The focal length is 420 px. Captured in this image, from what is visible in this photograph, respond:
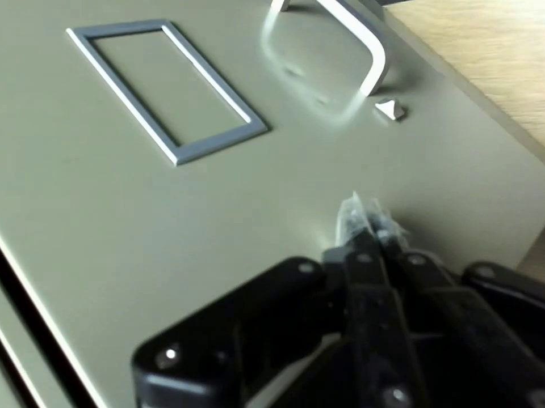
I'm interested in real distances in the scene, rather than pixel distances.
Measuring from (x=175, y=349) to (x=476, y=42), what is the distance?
0.434m

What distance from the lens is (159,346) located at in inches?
3.53

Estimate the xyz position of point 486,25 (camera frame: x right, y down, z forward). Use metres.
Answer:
(0.206, -0.173, 0.397)

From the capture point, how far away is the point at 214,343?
9.0cm

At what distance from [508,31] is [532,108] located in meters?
0.077

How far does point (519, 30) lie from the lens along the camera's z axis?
38.1 centimetres

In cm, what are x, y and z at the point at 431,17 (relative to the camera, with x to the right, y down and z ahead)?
(16.5, -19.4, 42.7)

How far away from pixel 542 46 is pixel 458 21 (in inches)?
3.18

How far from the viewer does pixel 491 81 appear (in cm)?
41.1

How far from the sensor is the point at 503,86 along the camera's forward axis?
0.406 m

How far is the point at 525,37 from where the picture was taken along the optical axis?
1.246 ft

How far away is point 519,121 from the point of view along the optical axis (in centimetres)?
40.9

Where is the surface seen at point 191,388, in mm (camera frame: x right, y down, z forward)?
(-16, 35, 80)

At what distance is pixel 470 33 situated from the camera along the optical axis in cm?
40.9

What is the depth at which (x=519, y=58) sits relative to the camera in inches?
15.32
